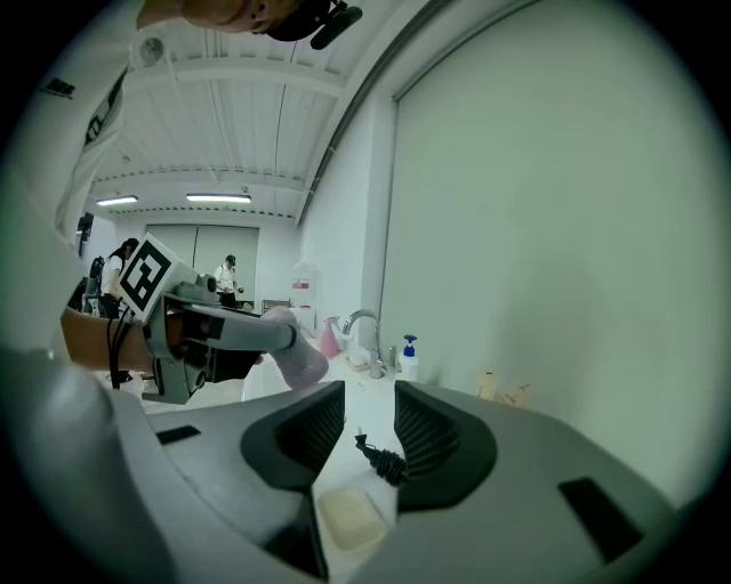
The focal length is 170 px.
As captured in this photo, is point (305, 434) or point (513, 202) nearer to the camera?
point (305, 434)

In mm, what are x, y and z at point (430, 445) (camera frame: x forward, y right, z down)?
(70, 32, 78)

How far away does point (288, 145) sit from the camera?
1771mm

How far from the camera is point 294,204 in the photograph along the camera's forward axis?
142.67 inches

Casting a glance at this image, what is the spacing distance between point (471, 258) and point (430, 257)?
17.9cm

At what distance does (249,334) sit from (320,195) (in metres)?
2.627

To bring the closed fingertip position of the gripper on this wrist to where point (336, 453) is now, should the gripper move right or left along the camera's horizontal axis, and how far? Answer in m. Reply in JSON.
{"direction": "left", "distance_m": 0.086}

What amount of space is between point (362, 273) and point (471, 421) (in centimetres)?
83.3

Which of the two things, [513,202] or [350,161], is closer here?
[513,202]

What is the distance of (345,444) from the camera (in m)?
0.431

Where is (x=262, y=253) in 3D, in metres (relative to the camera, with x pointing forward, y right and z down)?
(4.099, -2.791, -1.110)

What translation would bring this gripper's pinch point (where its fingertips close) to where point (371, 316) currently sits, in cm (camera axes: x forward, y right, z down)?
(47.0, 2.2, 1.8)

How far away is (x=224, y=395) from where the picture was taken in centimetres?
131.4

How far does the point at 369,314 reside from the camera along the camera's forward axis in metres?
0.569

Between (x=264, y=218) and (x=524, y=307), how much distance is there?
5.289 metres

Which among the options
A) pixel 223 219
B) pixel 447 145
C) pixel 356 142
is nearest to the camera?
pixel 447 145

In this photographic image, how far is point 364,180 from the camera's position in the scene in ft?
2.934

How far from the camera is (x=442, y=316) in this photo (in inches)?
23.60

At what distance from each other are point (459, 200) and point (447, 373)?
2.082 ft

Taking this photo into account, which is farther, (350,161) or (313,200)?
(313,200)

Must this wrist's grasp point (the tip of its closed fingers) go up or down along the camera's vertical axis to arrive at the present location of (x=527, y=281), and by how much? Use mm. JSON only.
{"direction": "up", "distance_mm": 91}

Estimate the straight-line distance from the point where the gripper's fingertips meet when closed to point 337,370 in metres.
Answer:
0.703

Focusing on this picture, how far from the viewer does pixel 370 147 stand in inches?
33.52

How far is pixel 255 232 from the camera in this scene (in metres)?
4.007

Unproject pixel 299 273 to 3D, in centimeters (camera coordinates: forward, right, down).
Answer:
(180.2, -73.7, -24.4)

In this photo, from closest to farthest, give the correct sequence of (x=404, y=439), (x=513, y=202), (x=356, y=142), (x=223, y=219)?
(x=404, y=439)
(x=513, y=202)
(x=356, y=142)
(x=223, y=219)

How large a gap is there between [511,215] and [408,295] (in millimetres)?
500
